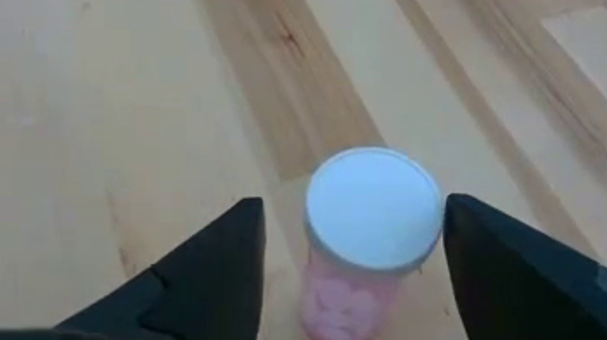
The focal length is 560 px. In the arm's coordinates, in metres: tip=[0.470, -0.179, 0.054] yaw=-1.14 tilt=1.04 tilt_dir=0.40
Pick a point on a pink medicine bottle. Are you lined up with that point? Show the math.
Pink medicine bottle: at (372, 197)
Spot straight below the gripper: (354, 221)
Offset right in the image ~ 0.003 m
Offset up in the image ~ 0.003 m
Image right, in the arm's axes = (cos(yaw), sin(yaw)) = (cos(-1.14), sin(-1.14)) = (0.418, -0.909)
Image up, in the arm's axes = (-sin(yaw), cos(yaw)) = (0.909, 0.418)
Move = offset right * image right + offset up * image up = 0.003 * (0.418, -0.909) + 0.003 * (0.909, 0.418) = (0.004, -0.001) m
Target = tip + move = (0.470, -0.179) + (0.004, -0.001) = (0.474, -0.180) m
Distance to move = sqrt(0.004**2 + (-0.001)**2) = 0.004 m
Lined up (within 0.02 m)? 0.004 < 0.02, so yes
